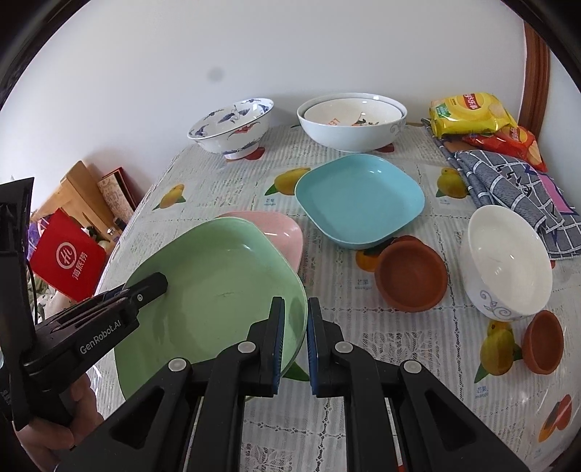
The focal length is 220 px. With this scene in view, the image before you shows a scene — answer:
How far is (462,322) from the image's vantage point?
0.547 ft

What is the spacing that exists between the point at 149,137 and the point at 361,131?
0.597 metres

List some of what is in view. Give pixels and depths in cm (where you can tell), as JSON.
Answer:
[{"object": "pink plate", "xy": [283, 228]}, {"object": "checked cloth", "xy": [515, 192]}, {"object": "blue-patterned bowl", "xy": [232, 123], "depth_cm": 44.2}, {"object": "large green plate", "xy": [214, 287], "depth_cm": 16.4}, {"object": "blue plate", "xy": [359, 199], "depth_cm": 27.4}, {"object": "white bowl", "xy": [508, 261]}]

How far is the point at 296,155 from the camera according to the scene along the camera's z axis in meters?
0.375

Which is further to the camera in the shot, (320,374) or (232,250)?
(232,250)

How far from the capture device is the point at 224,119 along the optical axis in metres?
0.432

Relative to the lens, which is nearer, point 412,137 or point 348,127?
point 348,127

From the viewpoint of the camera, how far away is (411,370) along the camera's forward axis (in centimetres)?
6.1

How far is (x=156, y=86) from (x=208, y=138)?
1.059 feet

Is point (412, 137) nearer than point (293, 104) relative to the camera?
Yes

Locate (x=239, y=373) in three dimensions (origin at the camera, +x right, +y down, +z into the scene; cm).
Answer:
(-1.9, 4.2, 6.4)

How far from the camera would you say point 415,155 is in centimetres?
32.4

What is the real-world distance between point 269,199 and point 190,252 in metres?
0.162

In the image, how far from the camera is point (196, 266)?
0.177 m

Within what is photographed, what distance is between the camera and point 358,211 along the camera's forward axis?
10.44 inches

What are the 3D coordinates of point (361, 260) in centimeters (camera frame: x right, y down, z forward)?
(7.0, 1.3, 23.2)

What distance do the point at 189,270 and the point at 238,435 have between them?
15.6 cm

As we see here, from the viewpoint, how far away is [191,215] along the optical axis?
1.086ft
